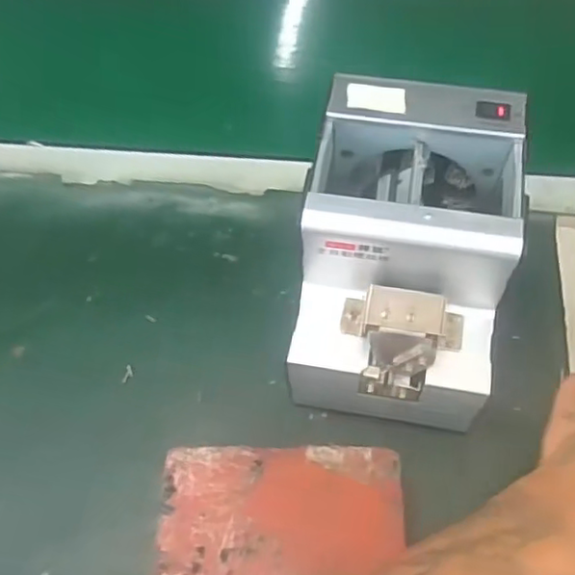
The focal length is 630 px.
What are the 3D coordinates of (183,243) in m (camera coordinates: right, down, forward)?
(-0.086, -0.037, 0.525)

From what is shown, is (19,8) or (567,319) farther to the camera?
(19,8)

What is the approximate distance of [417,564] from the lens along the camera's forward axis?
0.29 metres

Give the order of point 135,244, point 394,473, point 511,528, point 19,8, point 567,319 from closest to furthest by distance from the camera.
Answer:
1. point 511,528
2. point 394,473
3. point 567,319
4. point 135,244
5. point 19,8

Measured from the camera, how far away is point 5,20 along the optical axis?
4.718 feet

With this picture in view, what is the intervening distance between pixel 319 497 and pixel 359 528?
0.03 m

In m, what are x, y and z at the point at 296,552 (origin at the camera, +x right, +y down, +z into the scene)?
(0.005, 0.151, 0.361)

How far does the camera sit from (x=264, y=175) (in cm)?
53.3

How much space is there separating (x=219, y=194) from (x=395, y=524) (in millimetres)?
304

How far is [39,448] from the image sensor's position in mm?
485

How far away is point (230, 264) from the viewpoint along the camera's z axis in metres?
0.51

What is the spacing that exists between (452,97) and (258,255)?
0.20 metres

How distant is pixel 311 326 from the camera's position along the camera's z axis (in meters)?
0.39

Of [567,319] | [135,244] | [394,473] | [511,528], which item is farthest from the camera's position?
[135,244]

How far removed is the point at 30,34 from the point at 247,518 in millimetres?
1454

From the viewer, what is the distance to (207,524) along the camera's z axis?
373 millimetres

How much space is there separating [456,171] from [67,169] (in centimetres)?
33.2

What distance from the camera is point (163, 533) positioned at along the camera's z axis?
37.1 cm

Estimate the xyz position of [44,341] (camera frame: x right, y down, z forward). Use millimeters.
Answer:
(-184, 41, 484)

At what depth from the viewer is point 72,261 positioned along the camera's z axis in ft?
1.69

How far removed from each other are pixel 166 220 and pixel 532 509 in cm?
35.8

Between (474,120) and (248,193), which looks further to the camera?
(248,193)

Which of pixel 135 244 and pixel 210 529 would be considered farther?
pixel 135 244
